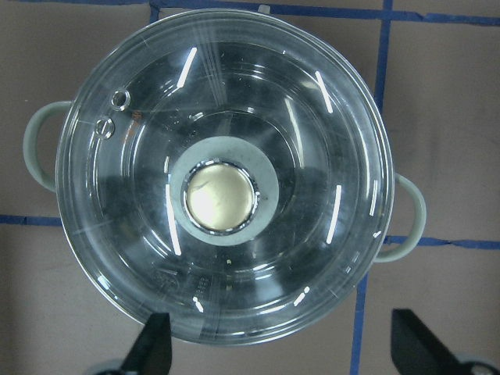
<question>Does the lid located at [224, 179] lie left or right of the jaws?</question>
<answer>left</answer>
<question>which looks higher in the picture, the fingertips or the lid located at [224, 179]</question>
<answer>the lid located at [224, 179]</answer>
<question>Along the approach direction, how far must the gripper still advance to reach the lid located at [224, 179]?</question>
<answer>46 millimeters</answer>
